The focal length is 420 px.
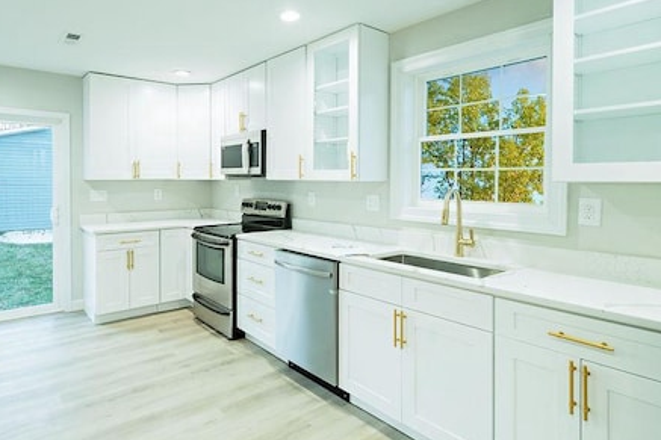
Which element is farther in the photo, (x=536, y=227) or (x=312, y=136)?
(x=312, y=136)

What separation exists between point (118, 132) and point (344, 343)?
125 inches

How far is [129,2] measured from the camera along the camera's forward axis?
241 centimetres

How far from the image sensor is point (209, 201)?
532 centimetres

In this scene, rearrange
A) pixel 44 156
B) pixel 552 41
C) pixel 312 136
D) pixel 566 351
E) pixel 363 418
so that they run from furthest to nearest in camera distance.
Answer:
1. pixel 44 156
2. pixel 312 136
3. pixel 363 418
4. pixel 552 41
5. pixel 566 351

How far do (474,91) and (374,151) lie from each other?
763 millimetres

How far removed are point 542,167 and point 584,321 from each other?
3.57 feet

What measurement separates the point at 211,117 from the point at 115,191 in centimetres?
137

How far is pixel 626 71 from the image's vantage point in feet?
6.99

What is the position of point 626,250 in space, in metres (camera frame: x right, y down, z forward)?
(1.37, 0.13, 2.23)

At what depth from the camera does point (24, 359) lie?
10.3ft

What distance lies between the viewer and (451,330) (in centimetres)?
219

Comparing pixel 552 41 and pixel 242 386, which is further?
pixel 242 386

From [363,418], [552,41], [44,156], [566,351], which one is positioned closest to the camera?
[566,351]

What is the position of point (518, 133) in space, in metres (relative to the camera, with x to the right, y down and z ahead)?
(1.11, -0.53, 2.70)

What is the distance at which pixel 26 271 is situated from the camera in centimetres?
407

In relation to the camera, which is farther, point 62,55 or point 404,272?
point 62,55

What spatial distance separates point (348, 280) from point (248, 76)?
7.89 feet

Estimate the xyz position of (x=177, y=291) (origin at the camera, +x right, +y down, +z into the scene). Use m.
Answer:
(-1.68, 0.77, 4.48)

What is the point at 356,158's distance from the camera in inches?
119

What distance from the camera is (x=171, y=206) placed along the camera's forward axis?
4993 mm

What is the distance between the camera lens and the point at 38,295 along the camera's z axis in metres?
4.17

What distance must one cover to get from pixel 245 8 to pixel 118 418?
2666mm
